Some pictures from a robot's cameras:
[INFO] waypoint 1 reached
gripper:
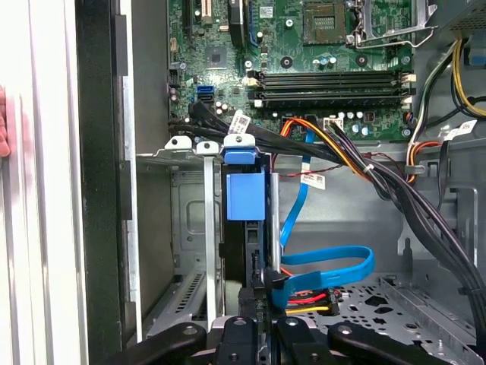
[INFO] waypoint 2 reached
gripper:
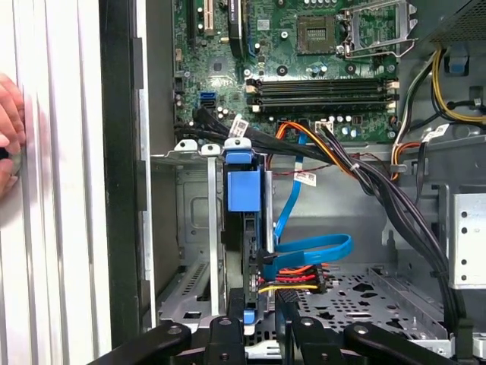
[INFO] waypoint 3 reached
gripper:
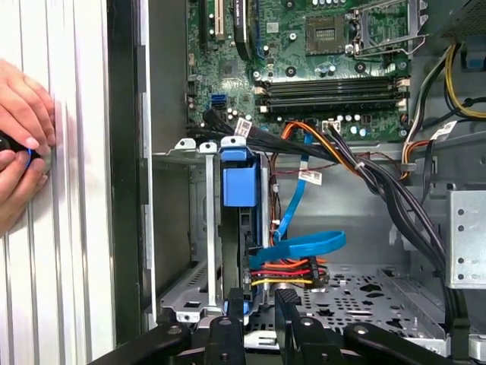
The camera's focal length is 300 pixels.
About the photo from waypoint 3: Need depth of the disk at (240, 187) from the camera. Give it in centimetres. Roughly 20.8 cm
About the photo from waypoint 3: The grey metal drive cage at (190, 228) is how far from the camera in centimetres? Roughly 36.6 cm
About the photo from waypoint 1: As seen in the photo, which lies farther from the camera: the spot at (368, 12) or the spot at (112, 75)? The spot at (368, 12)
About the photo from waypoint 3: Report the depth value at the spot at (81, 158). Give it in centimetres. Roughly 40.0 cm
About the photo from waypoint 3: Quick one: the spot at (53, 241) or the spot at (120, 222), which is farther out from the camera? The spot at (53, 241)
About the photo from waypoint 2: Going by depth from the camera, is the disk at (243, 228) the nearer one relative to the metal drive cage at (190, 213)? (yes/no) Yes
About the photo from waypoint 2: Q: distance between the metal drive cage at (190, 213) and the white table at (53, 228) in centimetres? Roughly 17.4 cm
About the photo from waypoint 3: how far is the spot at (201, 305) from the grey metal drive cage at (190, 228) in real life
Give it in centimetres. Roughly 15.2 cm
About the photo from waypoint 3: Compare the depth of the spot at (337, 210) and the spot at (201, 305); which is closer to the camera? The spot at (201, 305)
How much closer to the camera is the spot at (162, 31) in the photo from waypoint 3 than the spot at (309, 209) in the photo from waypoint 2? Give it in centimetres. 7.0 cm
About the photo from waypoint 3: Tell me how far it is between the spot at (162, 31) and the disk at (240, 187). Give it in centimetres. Roughly 18.3 cm
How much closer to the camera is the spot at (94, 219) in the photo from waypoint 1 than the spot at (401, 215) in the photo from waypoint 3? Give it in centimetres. 7.5 cm
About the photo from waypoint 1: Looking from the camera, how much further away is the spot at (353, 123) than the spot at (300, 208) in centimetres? Roughly 4.4 cm
